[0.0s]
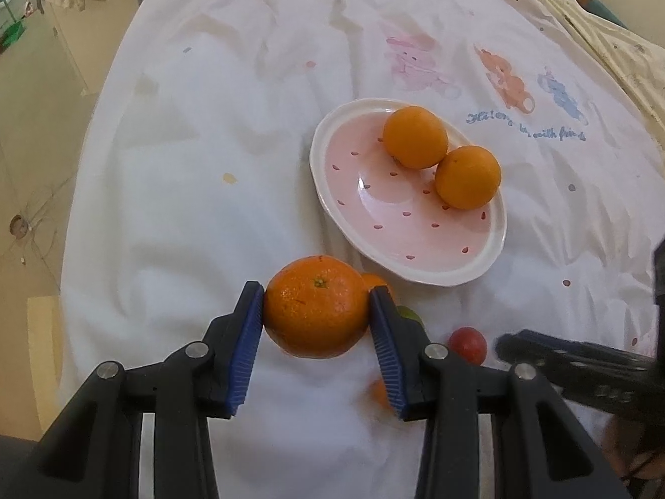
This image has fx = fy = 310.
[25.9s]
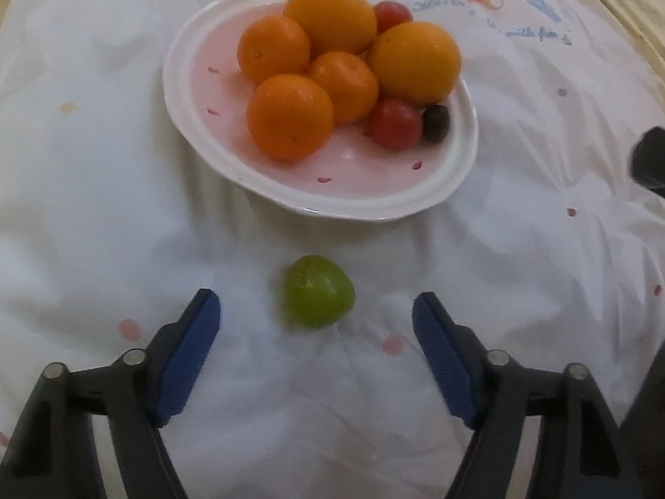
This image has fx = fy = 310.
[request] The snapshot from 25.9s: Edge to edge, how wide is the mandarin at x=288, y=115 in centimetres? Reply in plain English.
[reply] The width of the mandarin at x=288, y=115 is 4.3 centimetres.
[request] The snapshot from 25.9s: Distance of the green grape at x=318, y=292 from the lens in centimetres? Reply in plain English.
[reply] The green grape at x=318, y=292 has a depth from the camera of 12.8 centimetres.
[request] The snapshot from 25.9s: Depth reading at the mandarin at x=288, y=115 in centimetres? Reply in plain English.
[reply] From where the picture was taken, the mandarin at x=288, y=115 is about 13.6 centimetres away.
